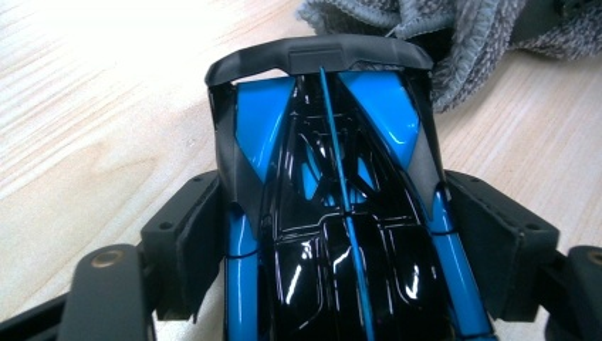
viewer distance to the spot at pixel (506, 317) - 6cm.
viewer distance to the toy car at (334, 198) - 8cm.
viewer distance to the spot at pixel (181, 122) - 12cm.
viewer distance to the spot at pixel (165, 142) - 12cm.
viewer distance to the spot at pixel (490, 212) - 7cm.
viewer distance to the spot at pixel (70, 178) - 11cm.
